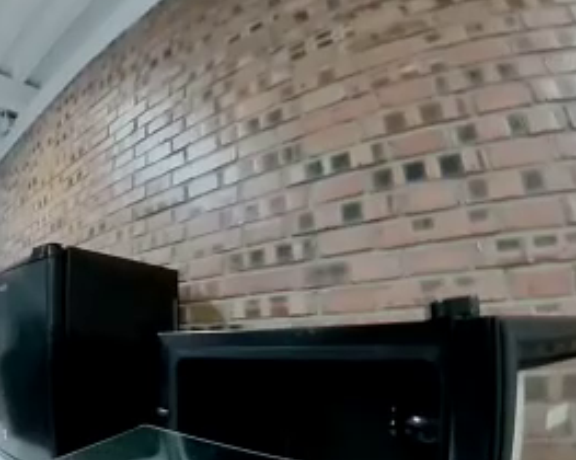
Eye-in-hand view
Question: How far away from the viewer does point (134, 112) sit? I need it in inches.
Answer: Approximately 44.7 inches.

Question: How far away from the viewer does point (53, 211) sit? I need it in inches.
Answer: Approximately 51.4 inches.

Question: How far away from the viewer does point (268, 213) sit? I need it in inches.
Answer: Approximately 31.0 inches.

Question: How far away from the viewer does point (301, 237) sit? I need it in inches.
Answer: Approximately 29.0 inches.

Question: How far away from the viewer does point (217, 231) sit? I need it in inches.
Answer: Approximately 33.1 inches.

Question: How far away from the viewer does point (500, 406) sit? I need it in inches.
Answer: Approximately 7.4 inches.

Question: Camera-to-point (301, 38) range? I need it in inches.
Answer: Roughly 34.1 inches from the viewpoint.

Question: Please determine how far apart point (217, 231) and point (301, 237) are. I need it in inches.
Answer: Roughly 9.1 inches.

